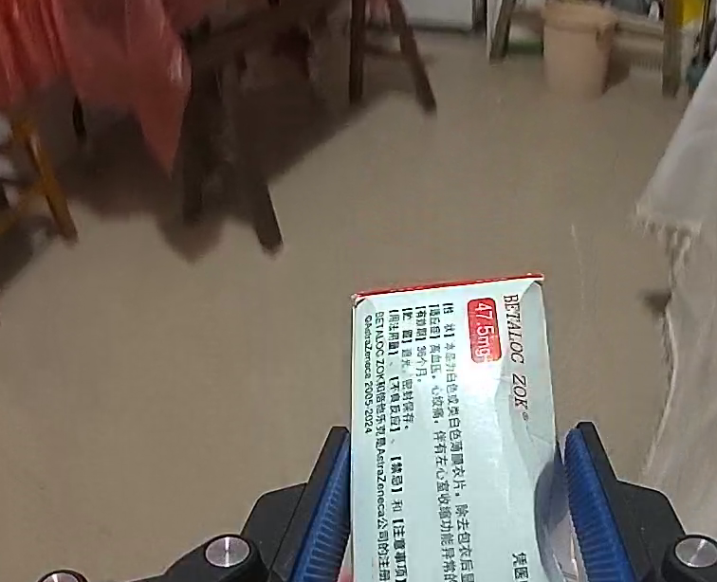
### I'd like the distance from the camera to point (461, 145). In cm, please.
About 161.0 cm

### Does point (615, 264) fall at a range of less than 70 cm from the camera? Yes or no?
No

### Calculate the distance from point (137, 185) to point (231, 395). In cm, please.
About 91.3 cm

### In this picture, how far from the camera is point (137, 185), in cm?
About 167.6 cm

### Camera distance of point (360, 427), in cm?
About 11.6 cm

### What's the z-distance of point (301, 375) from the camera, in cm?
About 107.6 cm

